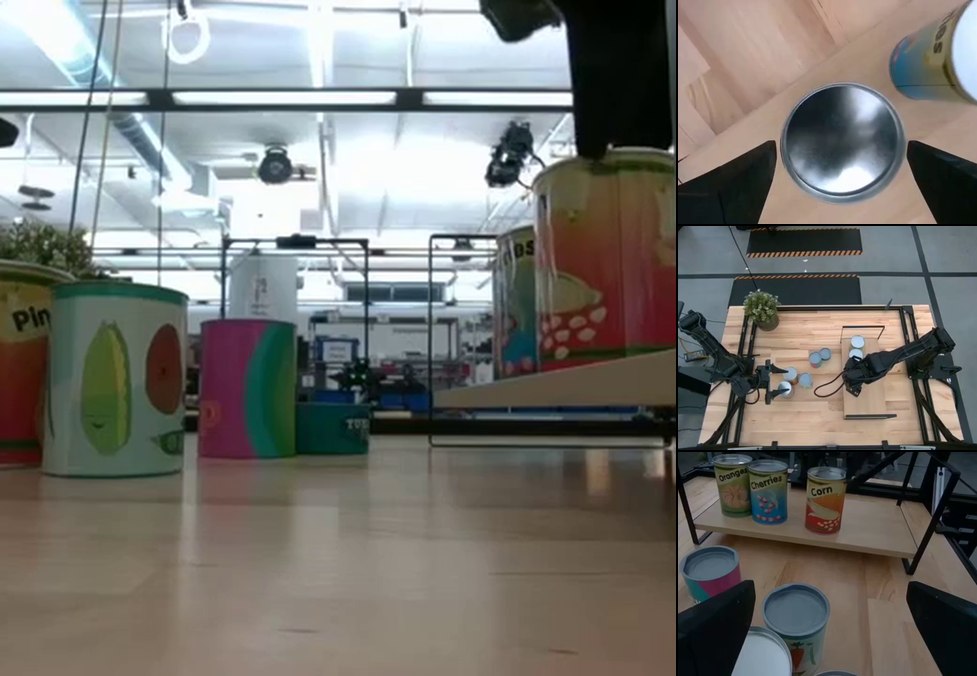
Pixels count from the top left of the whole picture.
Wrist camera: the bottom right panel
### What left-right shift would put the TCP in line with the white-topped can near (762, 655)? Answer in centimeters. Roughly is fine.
5 cm left

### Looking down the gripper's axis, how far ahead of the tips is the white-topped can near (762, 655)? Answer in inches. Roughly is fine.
1 in

